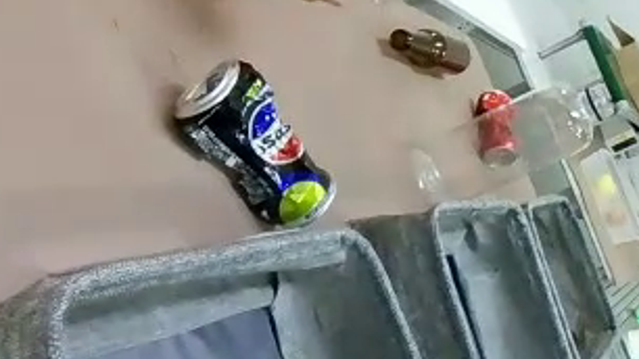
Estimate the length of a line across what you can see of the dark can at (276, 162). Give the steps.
Actual span ≈ 13.0 cm
Opposite edges: (198, 84), (324, 210)
Span in pixels = √((324 - 198)² + (210 - 84)²) = 178 px
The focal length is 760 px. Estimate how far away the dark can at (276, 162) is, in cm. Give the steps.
Depth = focal length × actual span / span in pixels = 760 × 13.0 / 178 = 55.5 cm
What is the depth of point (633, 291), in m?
2.593
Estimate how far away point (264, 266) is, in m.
0.430
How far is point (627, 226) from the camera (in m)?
2.774
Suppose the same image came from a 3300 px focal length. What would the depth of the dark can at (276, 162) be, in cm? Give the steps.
Depth = focal length × actual span / span in pixels = 3300 × 13.0 / 178 = 241.0 cm
